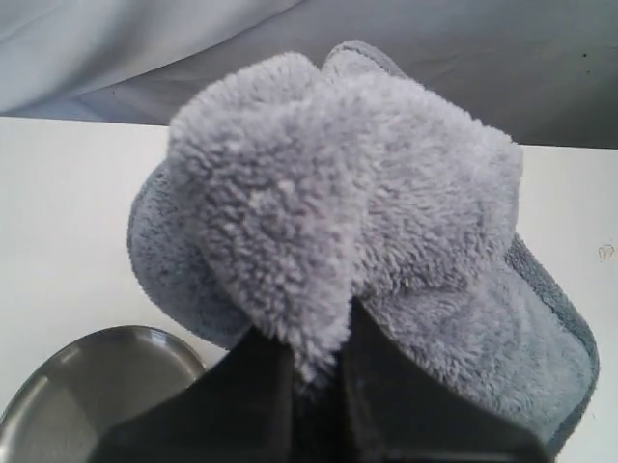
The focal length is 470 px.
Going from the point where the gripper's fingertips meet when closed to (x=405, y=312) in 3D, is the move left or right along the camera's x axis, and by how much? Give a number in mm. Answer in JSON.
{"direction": "right", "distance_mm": 24}

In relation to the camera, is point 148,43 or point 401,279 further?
point 148,43

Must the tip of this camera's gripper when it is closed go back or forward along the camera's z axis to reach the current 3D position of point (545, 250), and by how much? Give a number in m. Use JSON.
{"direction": "forward", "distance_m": 0.388}

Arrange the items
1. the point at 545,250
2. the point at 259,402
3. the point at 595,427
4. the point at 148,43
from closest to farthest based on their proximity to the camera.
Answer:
the point at 259,402 < the point at 595,427 < the point at 545,250 < the point at 148,43

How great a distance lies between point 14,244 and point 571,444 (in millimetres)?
689

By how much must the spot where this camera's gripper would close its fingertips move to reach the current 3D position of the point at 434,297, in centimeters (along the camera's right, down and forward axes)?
(3.2, -1.0, 0.8)

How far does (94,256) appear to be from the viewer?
0.620m

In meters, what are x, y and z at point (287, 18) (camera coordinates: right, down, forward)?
(-0.035, -0.330, 0.824)

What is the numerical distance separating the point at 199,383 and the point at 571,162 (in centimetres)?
58.4

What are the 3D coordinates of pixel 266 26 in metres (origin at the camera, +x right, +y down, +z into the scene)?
(-0.074, -0.325, 0.846)

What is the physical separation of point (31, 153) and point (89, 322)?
0.324m

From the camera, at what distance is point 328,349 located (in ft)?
0.280

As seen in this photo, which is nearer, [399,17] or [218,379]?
[218,379]

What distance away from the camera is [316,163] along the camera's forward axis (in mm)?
97

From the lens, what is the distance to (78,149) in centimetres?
72.6

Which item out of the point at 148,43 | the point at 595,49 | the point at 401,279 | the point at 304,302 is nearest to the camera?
the point at 304,302

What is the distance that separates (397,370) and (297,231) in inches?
1.25

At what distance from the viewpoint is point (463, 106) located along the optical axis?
3.078 feet

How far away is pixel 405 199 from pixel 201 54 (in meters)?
0.894

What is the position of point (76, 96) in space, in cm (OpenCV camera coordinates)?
(-51.6, -25.3, 107.2)

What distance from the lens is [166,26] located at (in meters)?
0.878

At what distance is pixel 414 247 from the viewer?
0.119 metres

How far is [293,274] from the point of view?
9.2cm

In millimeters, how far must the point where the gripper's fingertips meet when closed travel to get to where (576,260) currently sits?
468

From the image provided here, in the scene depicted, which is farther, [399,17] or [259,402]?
[399,17]

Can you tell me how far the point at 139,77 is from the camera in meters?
1.008

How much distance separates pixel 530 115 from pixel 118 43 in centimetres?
80.7
